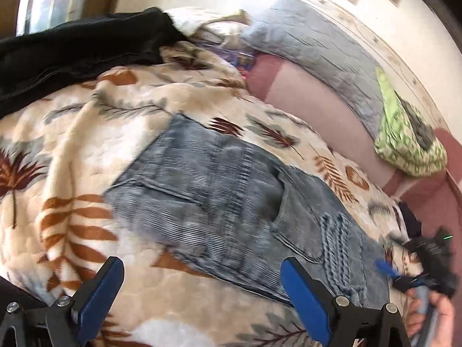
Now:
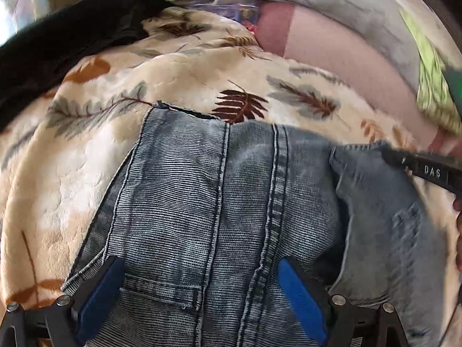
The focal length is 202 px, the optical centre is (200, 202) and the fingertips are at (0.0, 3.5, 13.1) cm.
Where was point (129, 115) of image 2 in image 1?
[155, 116]
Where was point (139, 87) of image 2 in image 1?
[163, 100]
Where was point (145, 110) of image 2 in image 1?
[167, 116]
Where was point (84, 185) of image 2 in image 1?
[122, 147]
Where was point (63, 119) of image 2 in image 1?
[103, 105]
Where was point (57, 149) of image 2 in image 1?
[100, 123]
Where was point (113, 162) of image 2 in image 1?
[145, 138]
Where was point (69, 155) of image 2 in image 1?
[109, 128]
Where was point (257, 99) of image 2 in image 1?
[236, 127]
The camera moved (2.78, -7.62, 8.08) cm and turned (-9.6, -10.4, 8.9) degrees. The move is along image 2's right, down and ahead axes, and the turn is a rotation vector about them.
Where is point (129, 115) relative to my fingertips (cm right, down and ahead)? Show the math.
Same point in image 1: (155, 116)
Lens distortion: noticeable, but triangulation still works here
Without the rotation = (155, 116) rotated by (9.6, 10.4, -8.9) degrees = (174, 82)
Disparity in x = 174 − 129 = 45 px
Pixels from centre = 174 − 200 = -26 px
Depth = (focal length × move right − pixels from centre × move ahead) / disparity = (202 × 2.78 − (-26) × 8.08) / 45 = (561.56 − (-210.08)) / 45 = 771.64 / 45 = 17.1 cm
Right of the camera ≈ -6.8 cm
Down from the camera ≈ -8.3 cm
Offset = (right, down, depth) − fingertips = (-6.8, -8.3, 17.1) − (0.0, 3.5, 13.1) = (-6.8, -11.8, 4.0) cm
Between the fingers? no
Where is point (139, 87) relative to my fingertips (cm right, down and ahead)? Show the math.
Same point in image 1: (163, 100)
Lens distortion: noticeable, but triangulation still works here
Without the rotation = (163, 100) rotated by (9.6, 10.4, -8.9) degrees = (179, 62)
Disparity in x = 179 − 139 = 40 px
Pixels from centre = 179 − 200 = -21 px
Depth = (focal length × move right − pixels from centre × move ahead) / disparity = (202 × 2.78 − (-21) × 8.08) / 40 = (561.56 − (-169.68)) / 40 = 731.24 / 40 = 18.3 cm
Right of the camera ≈ -6.4 cm
Down from the camera ≈ -12.3 cm
Offset = (right, down, depth) − fingertips = (-6.4, -12.3, 18.3) − (0.0, 3.5, 13.1) = (-6.4, -15.8, 5.2) cm
Between the fingers? no
